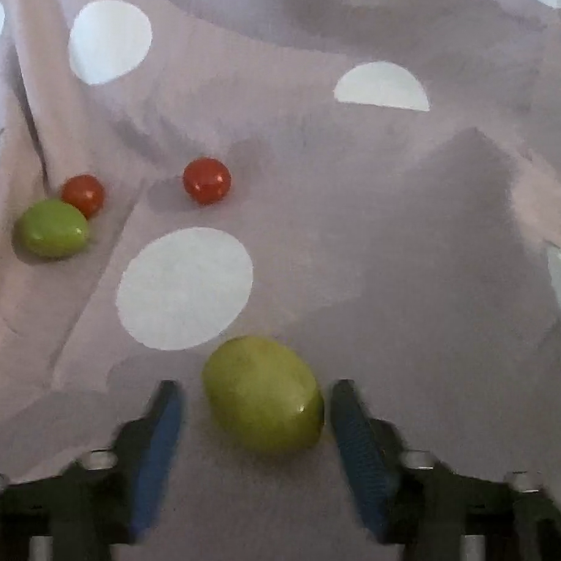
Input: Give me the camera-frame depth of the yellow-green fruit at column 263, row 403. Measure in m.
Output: Roughly 0.111 m.
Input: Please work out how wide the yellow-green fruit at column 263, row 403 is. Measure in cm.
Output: 3.6 cm or so.
